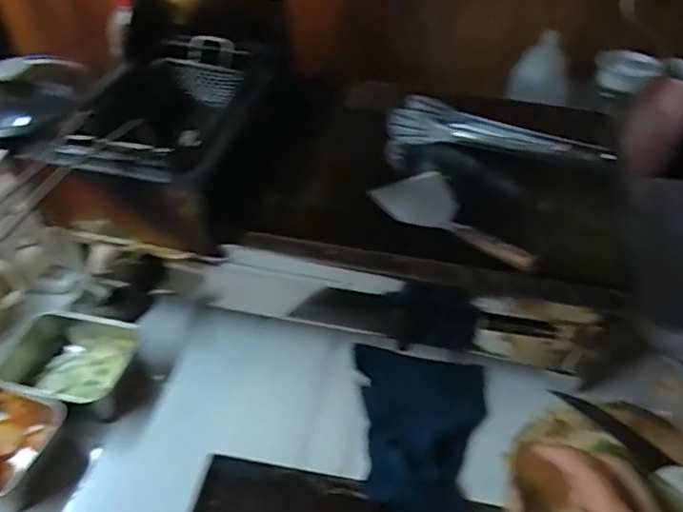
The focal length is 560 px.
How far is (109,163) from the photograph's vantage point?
1.761 feet

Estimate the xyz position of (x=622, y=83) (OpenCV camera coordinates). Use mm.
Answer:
(371, -228, 739)

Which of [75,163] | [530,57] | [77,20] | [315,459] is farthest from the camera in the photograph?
[77,20]

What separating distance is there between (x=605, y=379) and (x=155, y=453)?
49.7cm

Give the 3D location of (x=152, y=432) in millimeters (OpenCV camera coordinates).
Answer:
(-203, 190, 603)

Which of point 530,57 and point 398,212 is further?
point 530,57

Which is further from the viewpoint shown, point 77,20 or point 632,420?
point 77,20

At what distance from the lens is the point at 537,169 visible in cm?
69.6

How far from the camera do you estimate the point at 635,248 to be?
58.9cm

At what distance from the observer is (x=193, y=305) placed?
0.72m

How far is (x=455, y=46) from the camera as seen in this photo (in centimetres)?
85.4

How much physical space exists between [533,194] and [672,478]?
344 mm

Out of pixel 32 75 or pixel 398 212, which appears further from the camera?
pixel 32 75

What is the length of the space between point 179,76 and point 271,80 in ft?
0.44

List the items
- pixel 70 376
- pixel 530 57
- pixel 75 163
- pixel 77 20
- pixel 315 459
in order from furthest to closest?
pixel 77 20
pixel 530 57
pixel 70 376
pixel 315 459
pixel 75 163

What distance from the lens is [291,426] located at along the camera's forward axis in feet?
2.00

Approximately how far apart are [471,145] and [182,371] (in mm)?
445

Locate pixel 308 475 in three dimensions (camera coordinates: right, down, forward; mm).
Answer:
(-34, 223, 569)

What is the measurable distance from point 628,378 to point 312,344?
0.36 metres

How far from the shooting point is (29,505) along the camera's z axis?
54.9 centimetres

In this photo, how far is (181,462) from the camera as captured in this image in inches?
22.84

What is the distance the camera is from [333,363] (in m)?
0.66

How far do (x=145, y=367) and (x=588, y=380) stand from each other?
1.677 ft
